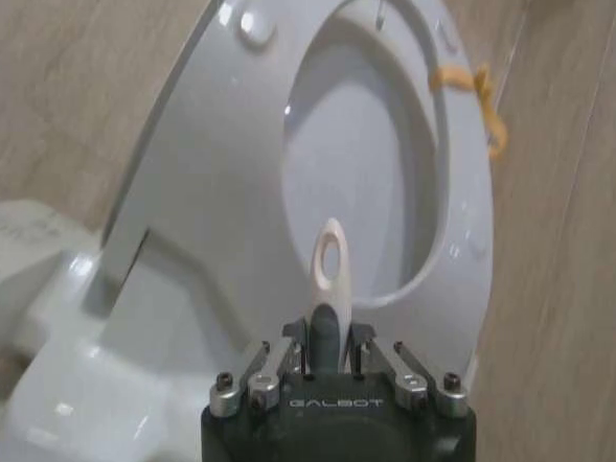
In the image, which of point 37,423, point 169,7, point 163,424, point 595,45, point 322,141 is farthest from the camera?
point 595,45

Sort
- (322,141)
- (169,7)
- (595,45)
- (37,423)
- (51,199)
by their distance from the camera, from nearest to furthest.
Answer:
(37,423) → (322,141) → (51,199) → (169,7) → (595,45)

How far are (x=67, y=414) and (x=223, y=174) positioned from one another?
0.172 m

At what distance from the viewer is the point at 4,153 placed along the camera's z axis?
1.710ft

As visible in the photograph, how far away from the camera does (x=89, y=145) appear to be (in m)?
0.567

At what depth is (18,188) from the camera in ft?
1.715

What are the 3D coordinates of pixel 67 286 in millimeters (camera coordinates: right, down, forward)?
(-200, 35, 286)

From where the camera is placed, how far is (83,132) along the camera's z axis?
0.563 m

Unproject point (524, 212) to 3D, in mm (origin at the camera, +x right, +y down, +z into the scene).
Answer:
(489, -31, 751)

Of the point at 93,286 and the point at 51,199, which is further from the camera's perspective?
the point at 51,199

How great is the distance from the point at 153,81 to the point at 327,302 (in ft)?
1.828

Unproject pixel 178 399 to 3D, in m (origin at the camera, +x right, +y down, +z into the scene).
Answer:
(-0.112, 0.109, 0.295)

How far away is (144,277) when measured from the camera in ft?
0.966

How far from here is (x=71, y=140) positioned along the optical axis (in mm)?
557

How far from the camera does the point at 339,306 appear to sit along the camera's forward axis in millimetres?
190

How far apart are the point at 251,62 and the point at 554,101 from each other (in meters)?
0.827

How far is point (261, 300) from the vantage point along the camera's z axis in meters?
0.320

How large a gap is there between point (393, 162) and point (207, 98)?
273 millimetres

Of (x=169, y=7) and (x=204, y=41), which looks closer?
(x=204, y=41)

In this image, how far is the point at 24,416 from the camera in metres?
0.221

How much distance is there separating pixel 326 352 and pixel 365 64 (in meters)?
0.358

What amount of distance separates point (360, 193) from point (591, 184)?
535 mm

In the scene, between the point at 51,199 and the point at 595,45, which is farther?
the point at 595,45
